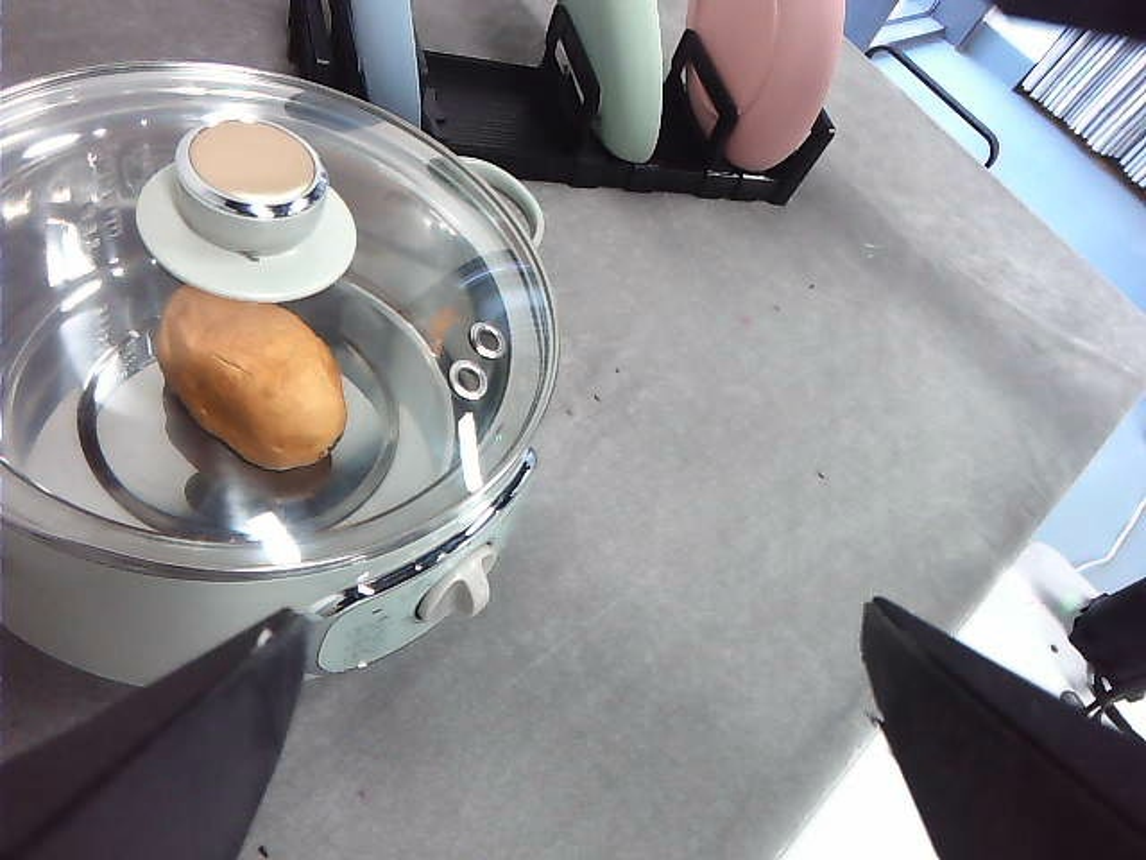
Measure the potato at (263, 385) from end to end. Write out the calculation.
Real size ~ 8.8 cm
Endpoints: (172, 299), (330, 447)
Size in the image = sqrt((330 - 172)**2 + (447 - 299)**2) = 216 px
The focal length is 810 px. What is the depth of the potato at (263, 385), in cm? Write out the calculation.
Depth = focal length * real size / size in the image = 810 * 8.8 / 216 = 33.0 cm
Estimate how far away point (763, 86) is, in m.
0.601
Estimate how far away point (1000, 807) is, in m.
0.090
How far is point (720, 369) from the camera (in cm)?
58.3
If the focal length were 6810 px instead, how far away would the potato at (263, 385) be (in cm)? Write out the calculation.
Depth = focal length * real size / size in the image = 6810 * 8.8 / 216 = 277.4 cm
